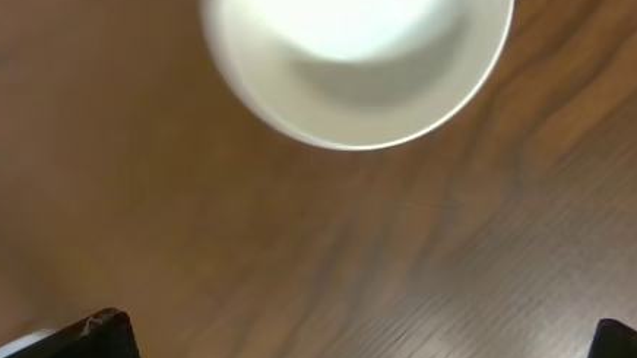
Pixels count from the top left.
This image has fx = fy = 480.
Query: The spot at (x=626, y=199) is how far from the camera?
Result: 212 millimeters
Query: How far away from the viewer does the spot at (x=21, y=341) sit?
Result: 314 millimeters
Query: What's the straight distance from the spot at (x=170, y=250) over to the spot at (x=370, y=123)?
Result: 142 millimeters
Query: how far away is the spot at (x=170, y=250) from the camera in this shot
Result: 277 millimeters
